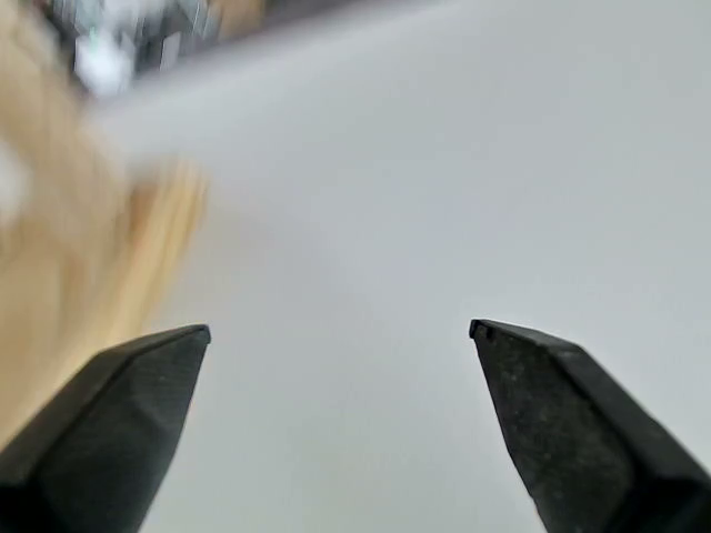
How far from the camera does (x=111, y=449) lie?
0.202 ft

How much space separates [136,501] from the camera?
6.7cm

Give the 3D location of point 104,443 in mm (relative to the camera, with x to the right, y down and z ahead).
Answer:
(-44, 26, 60)

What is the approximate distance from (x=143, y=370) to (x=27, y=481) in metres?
0.028

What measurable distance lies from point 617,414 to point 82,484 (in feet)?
0.294

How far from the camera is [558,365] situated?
64 mm

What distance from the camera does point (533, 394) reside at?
0.074m

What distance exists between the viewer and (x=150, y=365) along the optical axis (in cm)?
7.4

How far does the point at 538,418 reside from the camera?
72mm

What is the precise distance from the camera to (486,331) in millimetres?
96

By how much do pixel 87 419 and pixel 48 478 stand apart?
1.0 centimetres

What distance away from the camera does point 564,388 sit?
0.063m

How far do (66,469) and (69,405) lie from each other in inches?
0.43

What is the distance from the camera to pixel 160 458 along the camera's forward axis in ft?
0.250

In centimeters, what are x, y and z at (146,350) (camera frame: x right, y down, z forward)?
(-4.5, 1.2, 7.4)

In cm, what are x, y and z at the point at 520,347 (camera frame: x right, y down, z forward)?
(3.9, 1.2, 7.8)
